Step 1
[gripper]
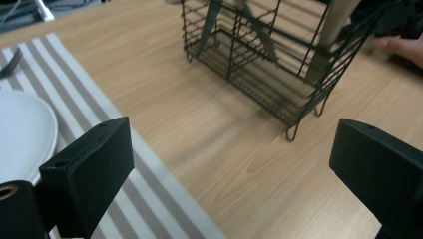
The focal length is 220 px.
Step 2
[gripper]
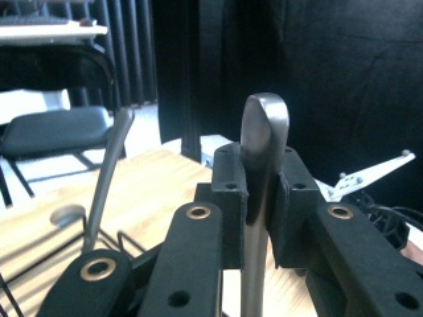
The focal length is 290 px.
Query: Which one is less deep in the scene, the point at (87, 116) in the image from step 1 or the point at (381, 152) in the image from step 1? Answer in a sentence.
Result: Checking the point at (87, 116) in the image from step 1 against the point at (381, 152) in the image from step 1, the one with less depth is the point at (381, 152) in the image from step 1.
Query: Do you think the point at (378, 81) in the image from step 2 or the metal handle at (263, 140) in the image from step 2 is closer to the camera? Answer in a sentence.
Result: The nearer to the camera, of the point at (378, 81) in the image from step 2 and the metal handle at (263, 140) in the image from step 2, is the metal handle at (263, 140) in the image from step 2.
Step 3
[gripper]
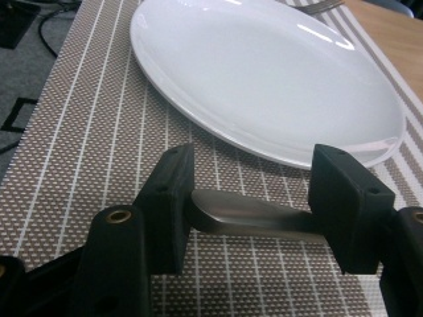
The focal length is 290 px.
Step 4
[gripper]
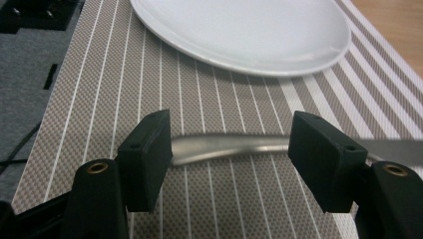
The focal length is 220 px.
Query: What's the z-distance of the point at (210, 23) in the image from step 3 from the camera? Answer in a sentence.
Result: The camera's distance to the point at (210, 23) in the image from step 3 comes out to 234 mm.
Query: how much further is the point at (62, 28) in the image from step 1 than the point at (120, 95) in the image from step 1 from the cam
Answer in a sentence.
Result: How much farther the point at (62, 28) in the image from step 1 is than the point at (120, 95) in the image from step 1 from the camera: 99 mm.
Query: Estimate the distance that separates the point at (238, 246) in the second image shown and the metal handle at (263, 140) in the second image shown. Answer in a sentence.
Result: distance from the point at (238, 246) in the second image shown to the metal handle at (263, 140) in the second image shown is roughly 31 mm
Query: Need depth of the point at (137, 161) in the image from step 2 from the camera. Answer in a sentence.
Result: The estimated depth of the point at (137, 161) in the image from step 2 from the camera is 593 mm.
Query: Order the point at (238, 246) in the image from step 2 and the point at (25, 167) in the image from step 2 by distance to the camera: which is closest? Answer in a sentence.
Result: Checking the point at (238, 246) in the image from step 2 against the point at (25, 167) in the image from step 2, the one with less depth is the point at (238, 246) in the image from step 2.
